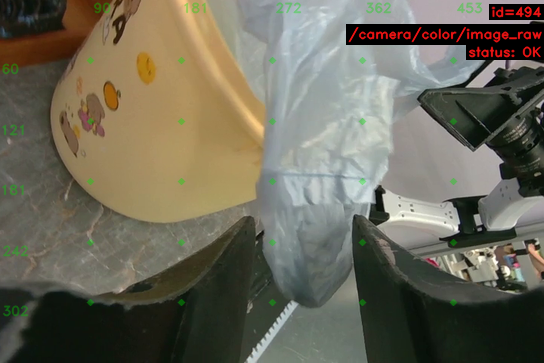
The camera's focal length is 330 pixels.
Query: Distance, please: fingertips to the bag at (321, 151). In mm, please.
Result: 34 mm
